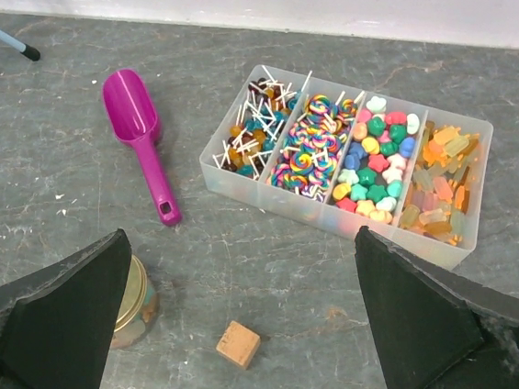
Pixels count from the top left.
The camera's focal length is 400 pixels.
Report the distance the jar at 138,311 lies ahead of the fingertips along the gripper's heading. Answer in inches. The jar at 138,311: 2.4 in.
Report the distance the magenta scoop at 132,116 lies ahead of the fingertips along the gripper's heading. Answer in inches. The magenta scoop at 132,116: 12.5 in.
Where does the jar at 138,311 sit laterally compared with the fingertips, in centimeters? It comes to 9.5 cm left.
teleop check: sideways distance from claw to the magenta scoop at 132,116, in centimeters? From here, 14.4 cm left.
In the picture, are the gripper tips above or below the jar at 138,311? The gripper tips appear above the jar at 138,311 in the picture.
